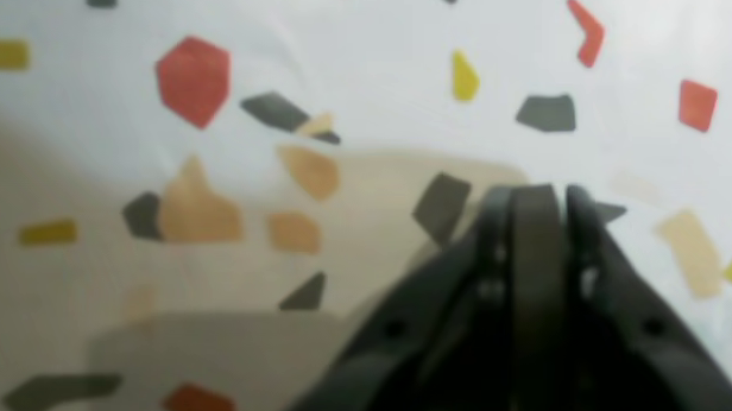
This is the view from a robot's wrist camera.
From the viewpoint of this photo, the point at (44, 30) is 12.8 cm away.
Looking through the camera, the point at (542, 70) is about 11.3 cm away.
The estimated depth of the point at (395, 92) from the camera is 11.8 cm.
The distance of the point at (628, 216) from the point at (139, 246) is about 8.7 cm.
From the viewpoint of this photo, the point at (628, 216) is 11.0 cm away.
